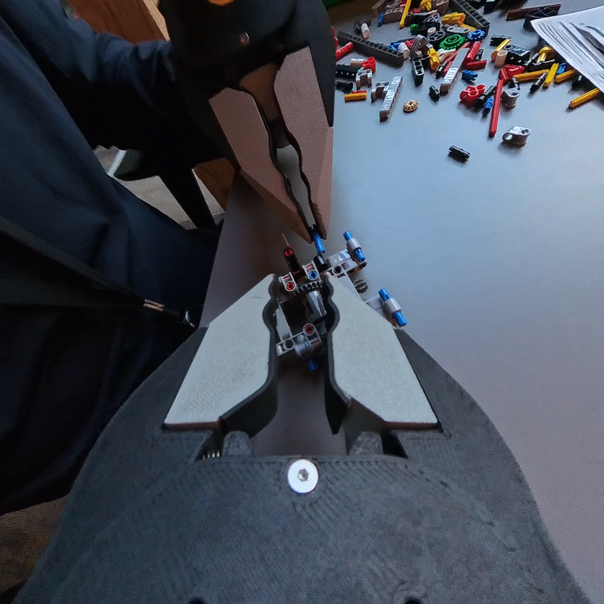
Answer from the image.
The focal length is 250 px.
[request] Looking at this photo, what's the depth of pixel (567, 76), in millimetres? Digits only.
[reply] 195
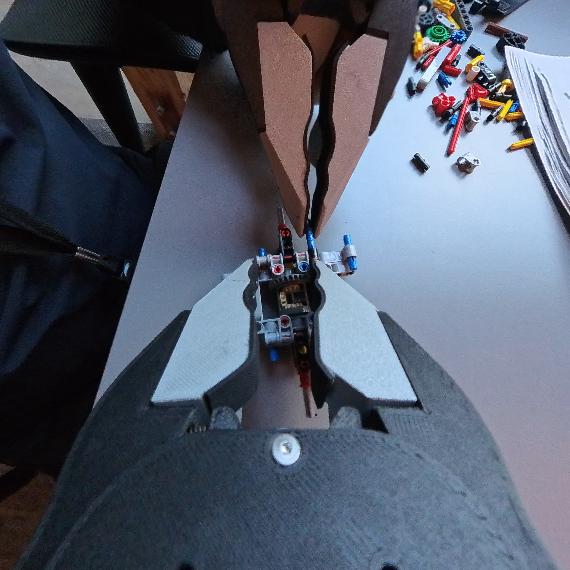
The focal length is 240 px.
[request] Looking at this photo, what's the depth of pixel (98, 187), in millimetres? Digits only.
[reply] 211
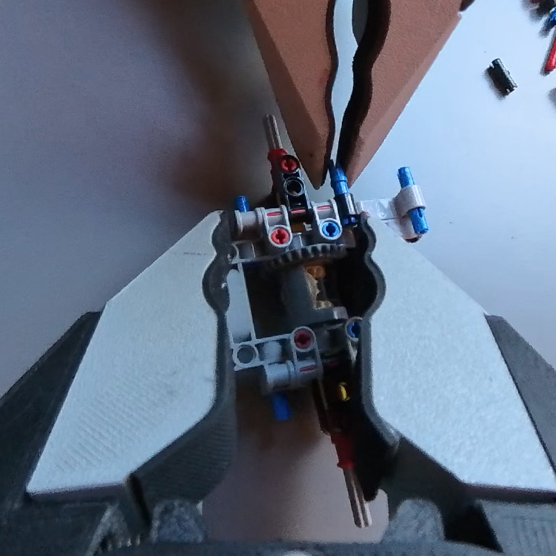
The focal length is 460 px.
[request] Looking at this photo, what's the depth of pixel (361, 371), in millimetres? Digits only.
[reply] 82
